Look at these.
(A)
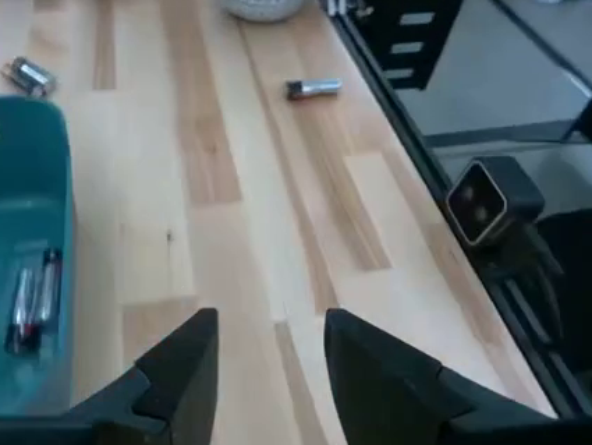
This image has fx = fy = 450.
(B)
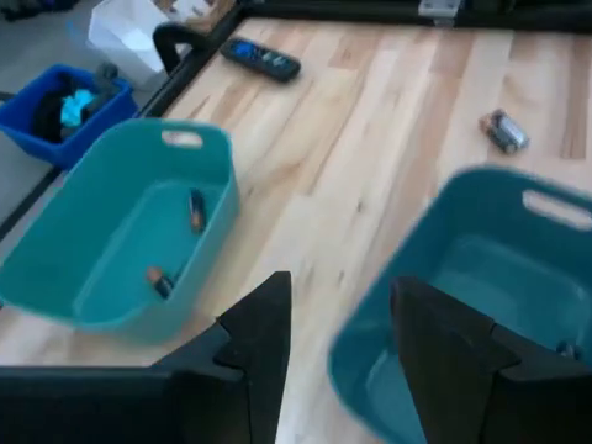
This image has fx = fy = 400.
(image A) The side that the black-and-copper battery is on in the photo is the left.
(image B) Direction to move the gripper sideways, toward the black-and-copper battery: right.
